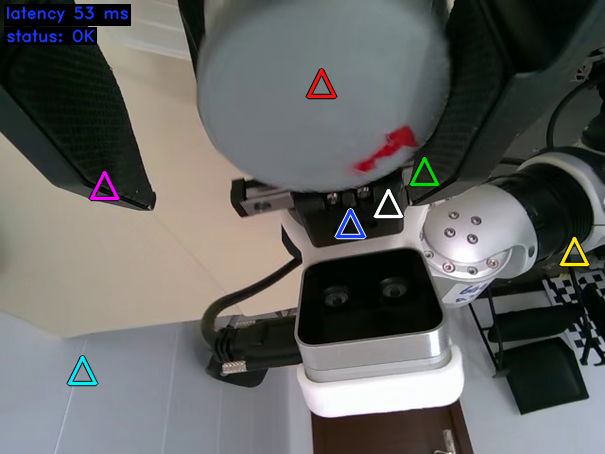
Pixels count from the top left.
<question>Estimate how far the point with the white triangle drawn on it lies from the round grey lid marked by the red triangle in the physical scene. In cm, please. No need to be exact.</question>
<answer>They're about 6 cm apart.</answer>
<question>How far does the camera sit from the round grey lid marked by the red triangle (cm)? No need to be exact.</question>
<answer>The round grey lid marked by the red triangle sits about 7 cm away.</answer>
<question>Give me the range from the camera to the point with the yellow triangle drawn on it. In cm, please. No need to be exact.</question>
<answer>It's about 23 cm away.</answer>
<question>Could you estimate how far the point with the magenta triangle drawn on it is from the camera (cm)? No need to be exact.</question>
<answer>8 cm.</answer>
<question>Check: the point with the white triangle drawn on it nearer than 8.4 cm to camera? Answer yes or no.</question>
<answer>No</answer>
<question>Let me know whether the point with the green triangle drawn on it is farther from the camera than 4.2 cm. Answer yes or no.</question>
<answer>Yes</answer>
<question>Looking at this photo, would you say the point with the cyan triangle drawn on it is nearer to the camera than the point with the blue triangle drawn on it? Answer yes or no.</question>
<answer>No</answer>
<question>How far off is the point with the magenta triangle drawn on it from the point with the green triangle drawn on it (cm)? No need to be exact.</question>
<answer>Best guess: 7 cm.</answer>
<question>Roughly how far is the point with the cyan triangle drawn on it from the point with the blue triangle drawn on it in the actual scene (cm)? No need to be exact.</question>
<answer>Somewhere around 91 cm.</answer>
